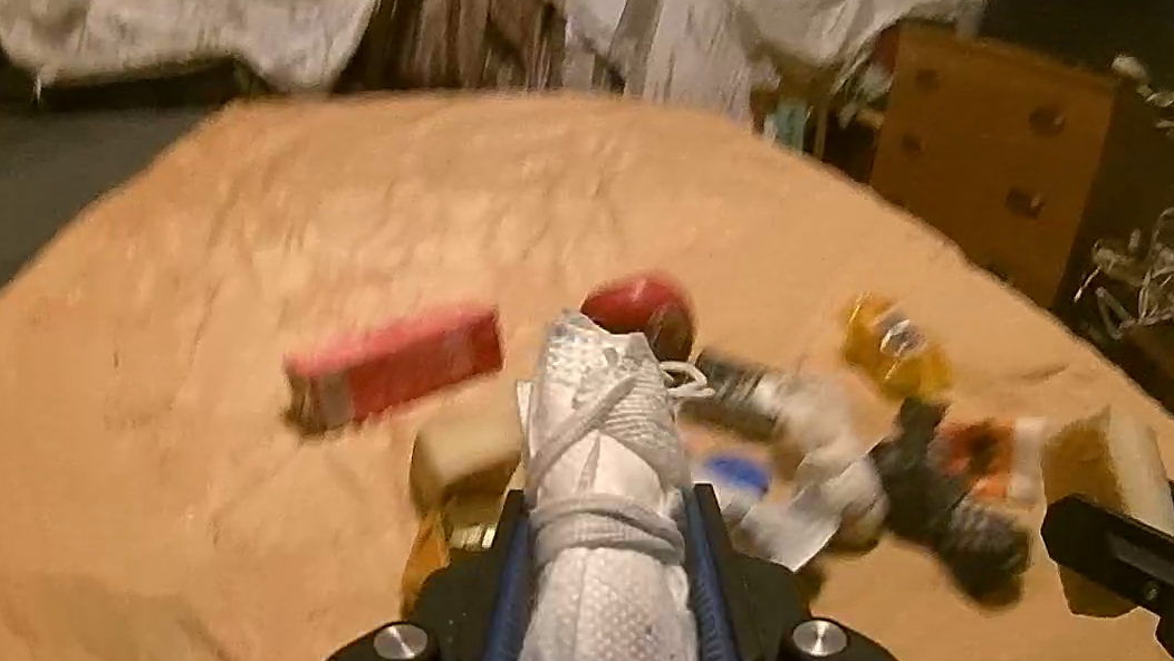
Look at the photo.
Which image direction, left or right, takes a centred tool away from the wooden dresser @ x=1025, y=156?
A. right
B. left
B

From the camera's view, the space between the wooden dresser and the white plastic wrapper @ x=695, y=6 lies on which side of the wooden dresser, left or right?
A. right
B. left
B

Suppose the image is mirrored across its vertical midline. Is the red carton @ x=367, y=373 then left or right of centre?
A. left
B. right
B

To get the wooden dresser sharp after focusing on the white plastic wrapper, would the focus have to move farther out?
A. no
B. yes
A

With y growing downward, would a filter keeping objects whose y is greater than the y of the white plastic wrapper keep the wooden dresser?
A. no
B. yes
B

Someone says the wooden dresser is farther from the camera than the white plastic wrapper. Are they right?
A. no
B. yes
A

